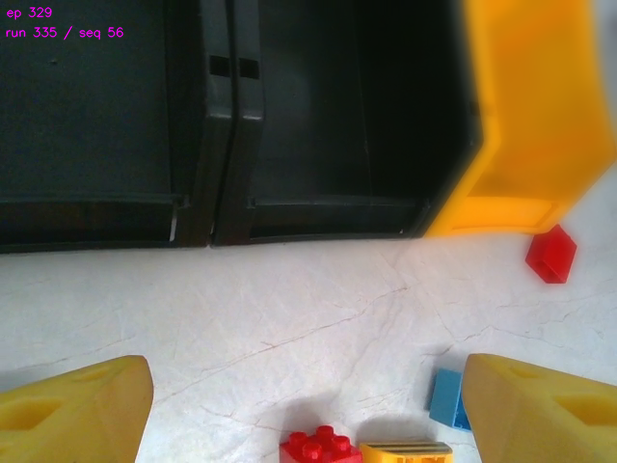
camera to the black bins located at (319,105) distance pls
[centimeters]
roughly 23.3 centimetres
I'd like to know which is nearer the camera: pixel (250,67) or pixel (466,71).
pixel (250,67)
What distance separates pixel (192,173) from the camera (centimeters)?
roughly 14.3 centimetres
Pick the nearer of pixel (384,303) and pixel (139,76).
pixel (139,76)
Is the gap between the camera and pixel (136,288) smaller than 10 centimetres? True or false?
false
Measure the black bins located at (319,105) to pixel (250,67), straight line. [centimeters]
roughly 11.0 centimetres
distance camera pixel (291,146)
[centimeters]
roughly 22.0 centimetres
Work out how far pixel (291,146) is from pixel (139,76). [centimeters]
roughly 8.6 centimetres
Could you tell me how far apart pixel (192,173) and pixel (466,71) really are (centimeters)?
roughly 13.8 centimetres
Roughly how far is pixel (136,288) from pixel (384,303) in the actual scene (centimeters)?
roughly 14.4 centimetres
